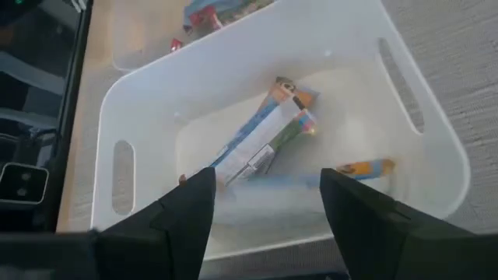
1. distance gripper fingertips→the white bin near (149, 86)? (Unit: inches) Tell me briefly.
5.9 inches away.
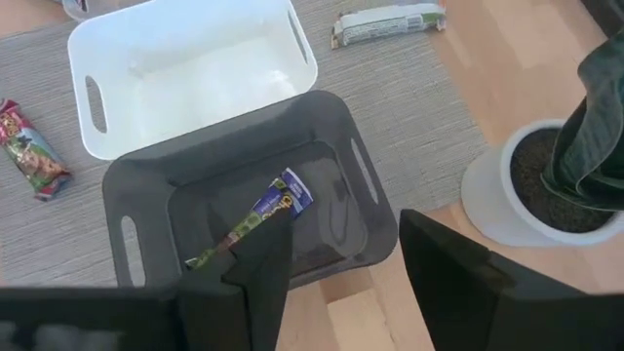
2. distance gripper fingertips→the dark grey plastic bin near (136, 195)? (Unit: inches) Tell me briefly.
8.1 inches away.
